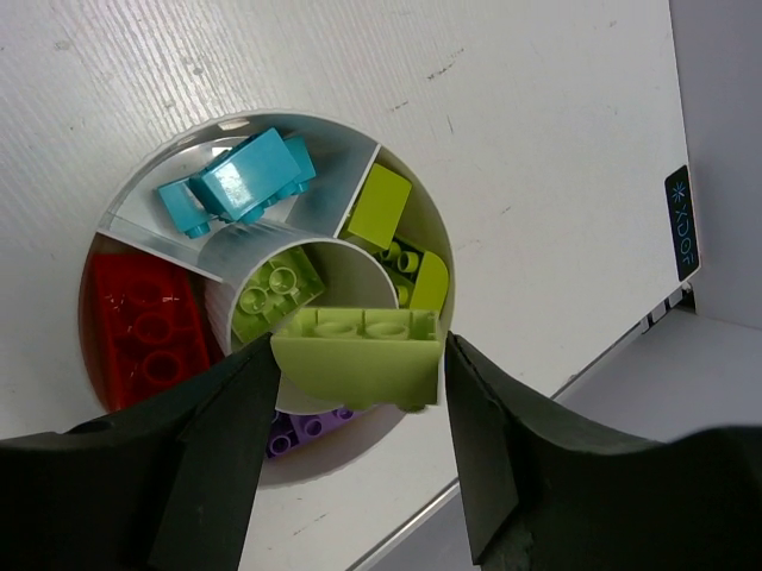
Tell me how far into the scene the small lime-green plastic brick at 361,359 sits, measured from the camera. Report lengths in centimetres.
13cm.
